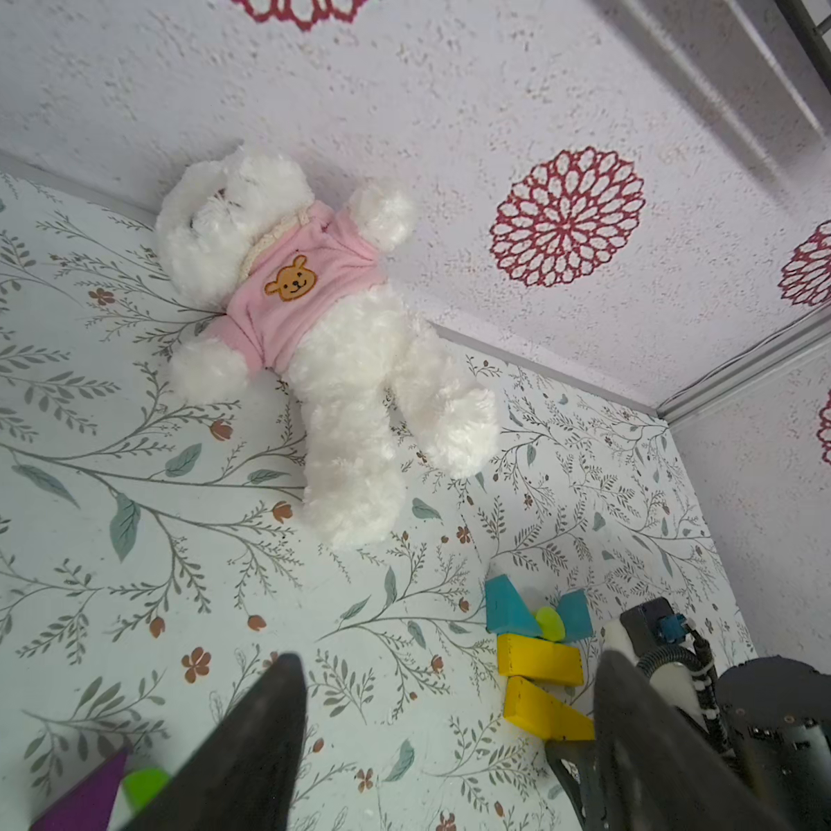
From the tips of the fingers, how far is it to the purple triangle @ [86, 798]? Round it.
0.24 metres, roughly.
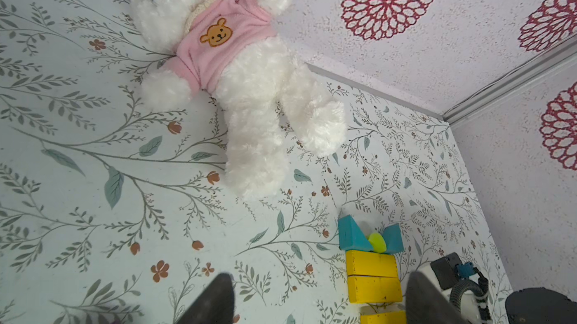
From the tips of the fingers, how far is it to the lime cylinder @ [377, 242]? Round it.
0.34 metres, roughly.
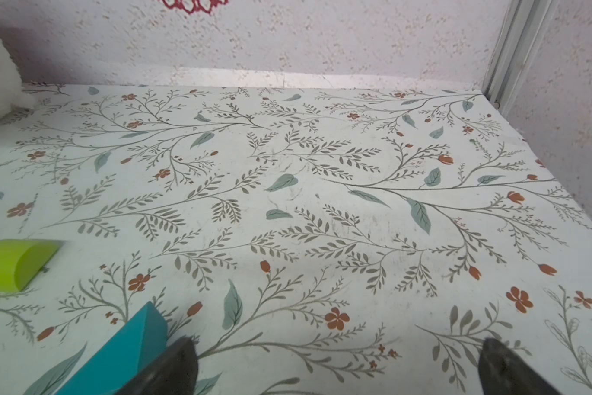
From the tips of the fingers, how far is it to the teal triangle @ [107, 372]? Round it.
0.12 metres, roughly.
